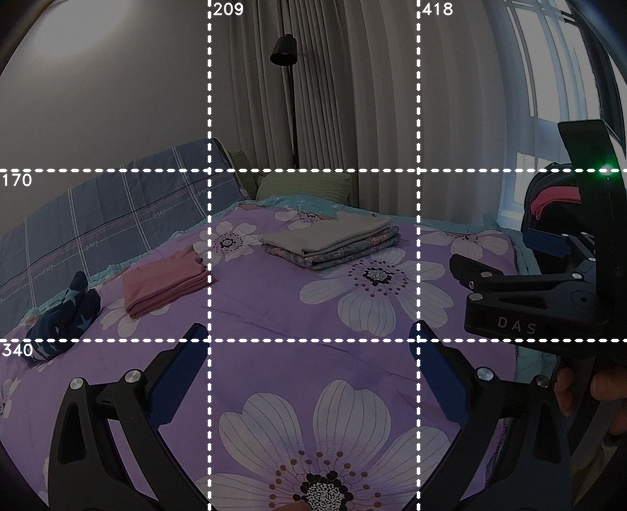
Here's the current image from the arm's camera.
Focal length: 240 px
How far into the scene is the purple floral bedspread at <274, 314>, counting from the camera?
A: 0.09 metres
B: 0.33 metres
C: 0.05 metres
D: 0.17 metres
B
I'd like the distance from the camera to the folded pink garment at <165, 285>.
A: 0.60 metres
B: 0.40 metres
B
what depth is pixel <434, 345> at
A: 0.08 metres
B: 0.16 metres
A
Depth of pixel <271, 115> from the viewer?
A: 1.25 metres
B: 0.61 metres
A
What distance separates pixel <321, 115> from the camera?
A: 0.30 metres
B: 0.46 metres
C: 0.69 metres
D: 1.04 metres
D
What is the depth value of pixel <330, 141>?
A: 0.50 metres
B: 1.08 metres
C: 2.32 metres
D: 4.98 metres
B
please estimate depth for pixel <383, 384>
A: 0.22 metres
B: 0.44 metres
A
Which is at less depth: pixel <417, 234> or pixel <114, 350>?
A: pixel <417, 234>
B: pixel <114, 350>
B
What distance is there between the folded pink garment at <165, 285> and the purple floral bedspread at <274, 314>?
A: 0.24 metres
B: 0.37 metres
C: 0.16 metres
A
